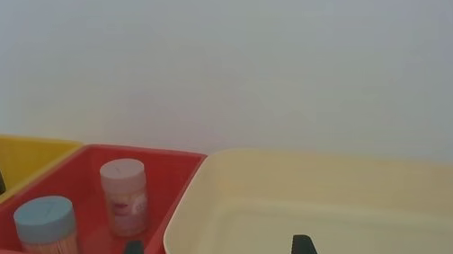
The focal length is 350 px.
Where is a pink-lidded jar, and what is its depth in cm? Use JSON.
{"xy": [124, 182], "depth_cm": 37.3}
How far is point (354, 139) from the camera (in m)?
0.474
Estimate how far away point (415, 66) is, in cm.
41.5
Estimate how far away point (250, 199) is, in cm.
46.6
